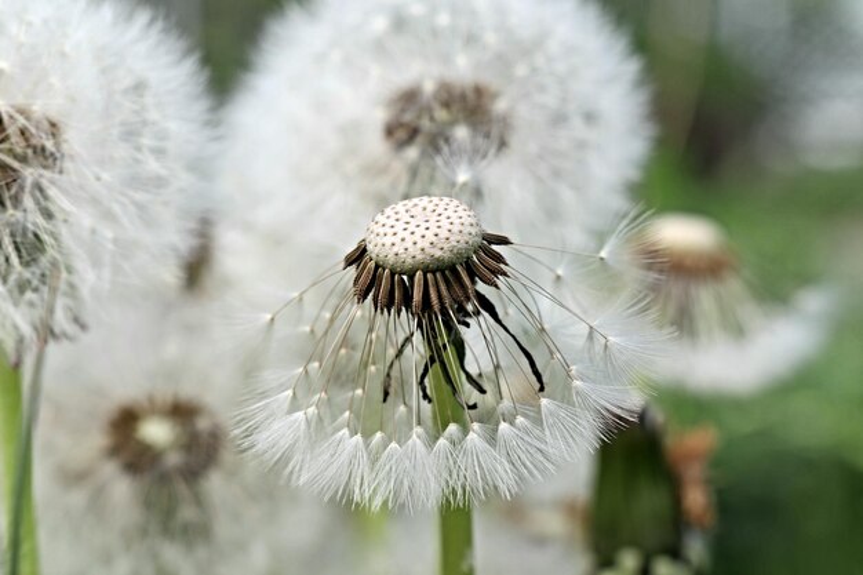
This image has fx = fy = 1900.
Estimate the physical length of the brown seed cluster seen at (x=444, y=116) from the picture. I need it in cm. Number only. 1.6
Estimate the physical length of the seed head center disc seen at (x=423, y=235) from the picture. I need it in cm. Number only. 1.1
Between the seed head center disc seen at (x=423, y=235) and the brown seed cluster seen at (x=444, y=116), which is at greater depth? brown seed cluster
